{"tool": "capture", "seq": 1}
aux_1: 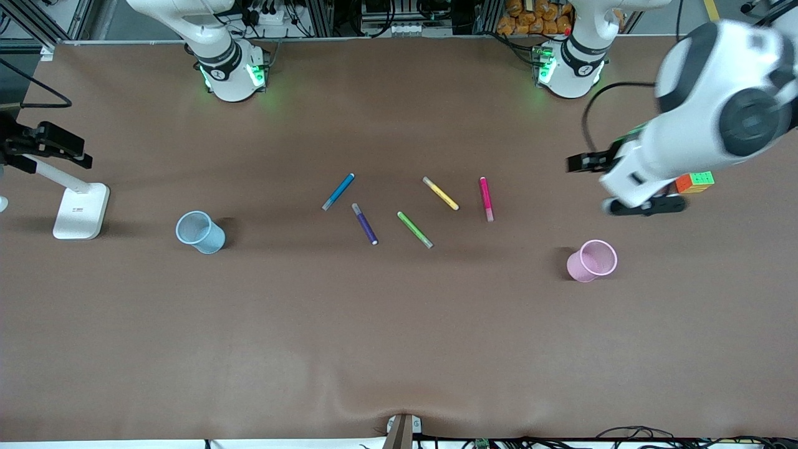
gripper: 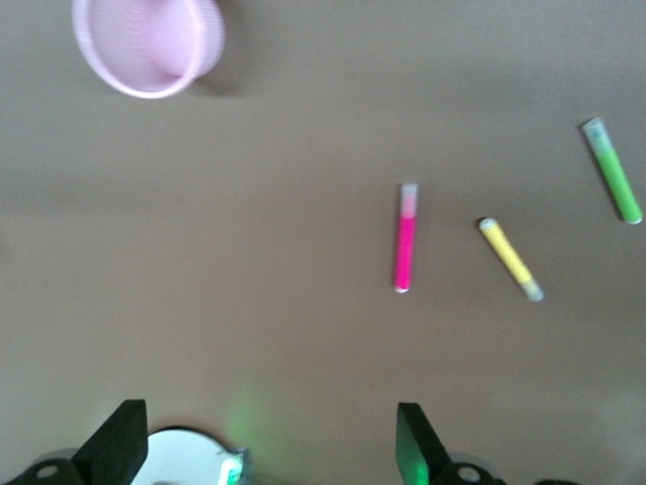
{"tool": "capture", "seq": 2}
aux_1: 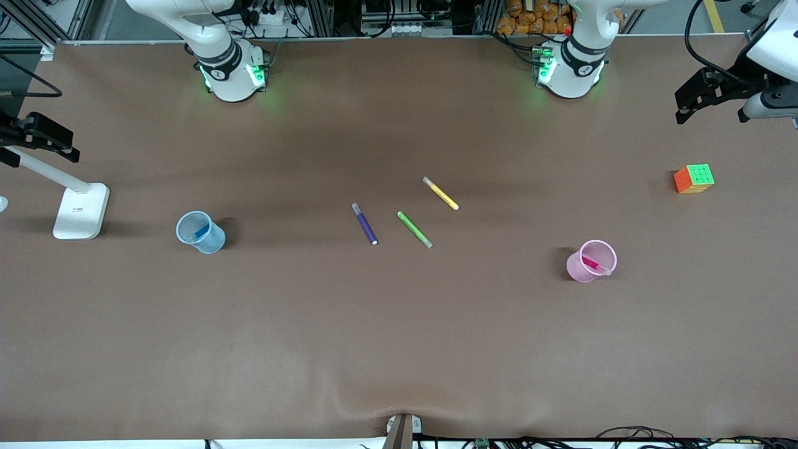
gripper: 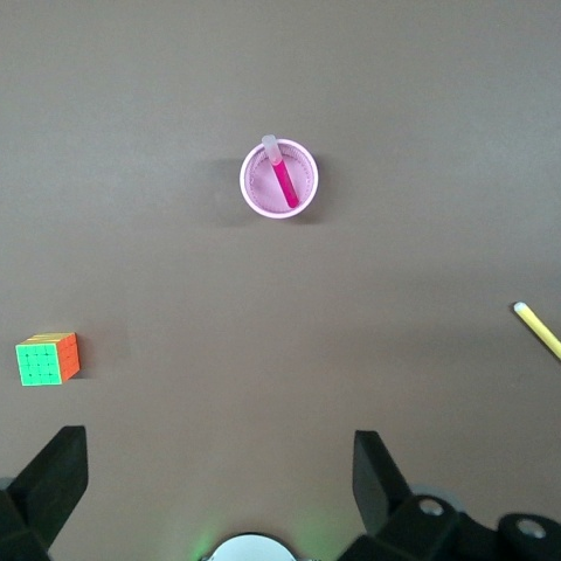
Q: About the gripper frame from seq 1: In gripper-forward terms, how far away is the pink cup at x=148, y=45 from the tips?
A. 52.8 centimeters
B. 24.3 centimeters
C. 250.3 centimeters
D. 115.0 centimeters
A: B
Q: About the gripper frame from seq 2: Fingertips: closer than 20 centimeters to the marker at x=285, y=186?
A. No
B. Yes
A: A
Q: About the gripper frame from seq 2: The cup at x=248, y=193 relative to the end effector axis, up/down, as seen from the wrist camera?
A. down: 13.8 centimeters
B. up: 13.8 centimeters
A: B
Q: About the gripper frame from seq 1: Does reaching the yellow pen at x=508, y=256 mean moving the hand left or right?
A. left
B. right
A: B
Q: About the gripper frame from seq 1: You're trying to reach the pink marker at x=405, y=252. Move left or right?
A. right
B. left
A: A
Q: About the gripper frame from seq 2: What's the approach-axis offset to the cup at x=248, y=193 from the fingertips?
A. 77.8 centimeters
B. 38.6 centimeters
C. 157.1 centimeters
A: B
